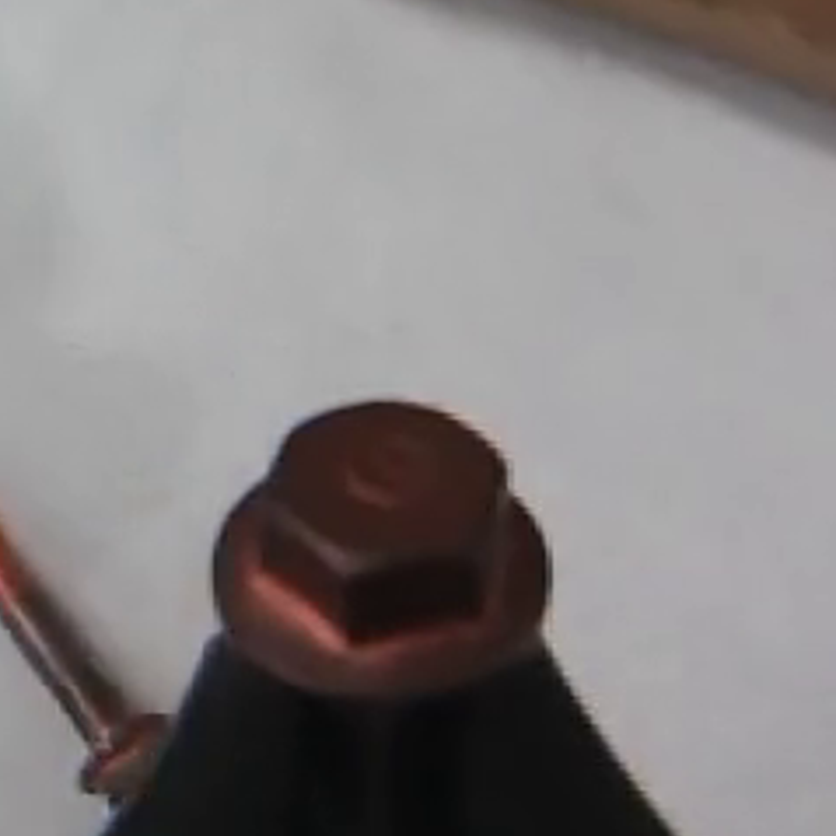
(1) Told to pick the object farther right in the photo, which should the robot choose: the copper-coloured hex-head bolt at <383, 571> or the copper bolt at <124, 739>?
Solution: the copper-coloured hex-head bolt
(2) If every pixel's y is replaced by the image height minus y, which side of the copper-coloured hex-head bolt at <383, 571> does the copper bolt at <124, 739> land on, left or right?
Solution: left
(3) If someone wrongly assumed the copper bolt at <124, 739> and the copper-coloured hex-head bolt at <383, 571> were equally far from the camera, would they underestimate or overestimate how big the copper-coloured hex-head bolt at <383, 571> is compared with the copper bolt at <124, 739>?
Solution: overestimate
(4) Suppose the gripper picks items starting from the bottom of the frame and working up. Which of the copper bolt at <124, 739> or the copper-coloured hex-head bolt at <383, 571> does it pick first?
Solution: the copper bolt
